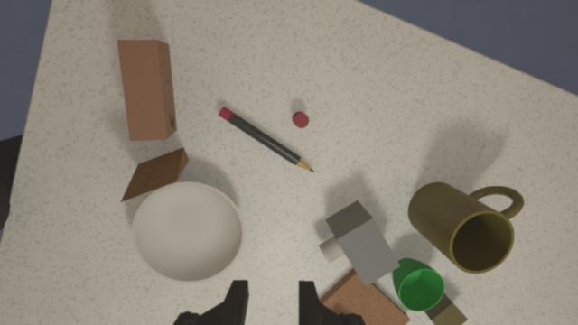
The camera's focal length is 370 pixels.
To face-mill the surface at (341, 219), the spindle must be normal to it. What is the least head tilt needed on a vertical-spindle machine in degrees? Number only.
90
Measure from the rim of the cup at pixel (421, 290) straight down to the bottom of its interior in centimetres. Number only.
3.8
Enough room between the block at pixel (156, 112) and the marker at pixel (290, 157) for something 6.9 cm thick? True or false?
false
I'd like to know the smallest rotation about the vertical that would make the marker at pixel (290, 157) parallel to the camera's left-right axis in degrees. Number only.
35
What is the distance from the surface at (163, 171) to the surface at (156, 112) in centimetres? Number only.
5.6
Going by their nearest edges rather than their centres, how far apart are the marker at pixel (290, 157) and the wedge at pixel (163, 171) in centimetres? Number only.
5.0
